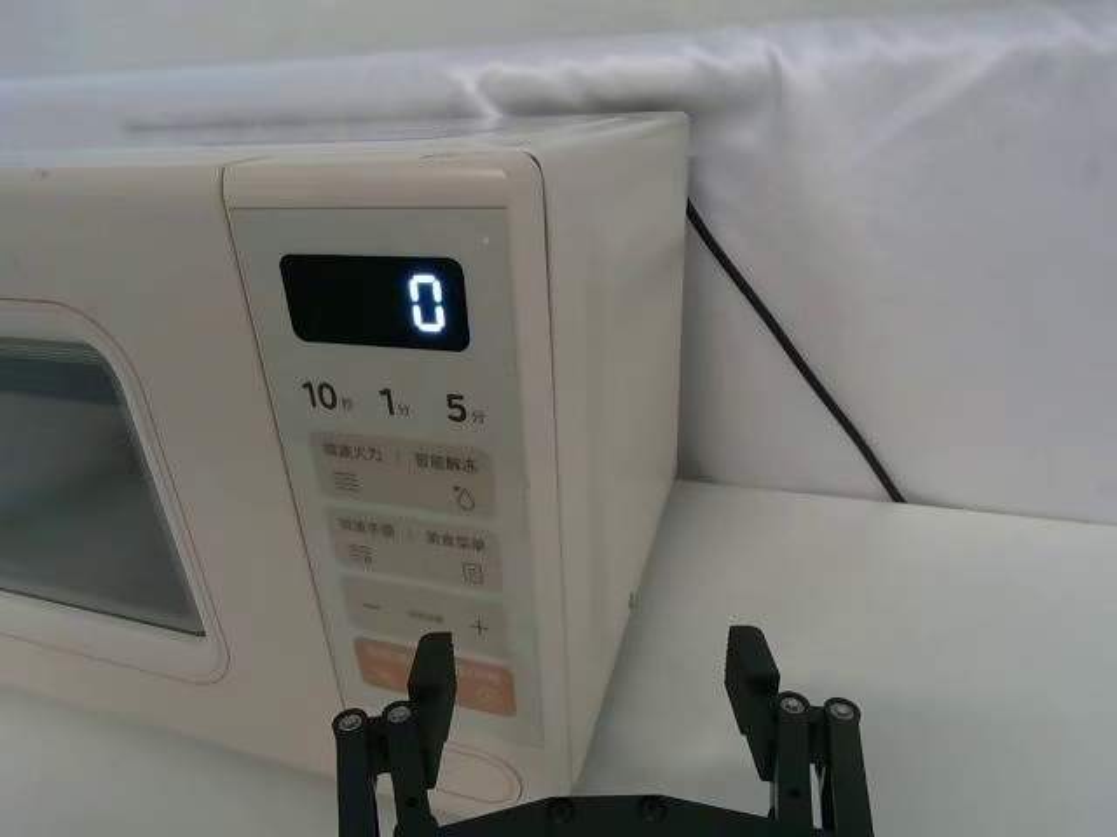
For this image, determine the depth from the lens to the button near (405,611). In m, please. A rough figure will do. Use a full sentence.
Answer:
Measured from the camera, the button near (405,611) is 0.22 metres away.
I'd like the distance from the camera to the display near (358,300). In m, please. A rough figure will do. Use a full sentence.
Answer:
The display near (358,300) lies at roughly 0.17 metres from the camera.
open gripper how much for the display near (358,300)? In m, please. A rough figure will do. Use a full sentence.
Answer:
The estimated width of the display near (358,300) is 0.02 metres.
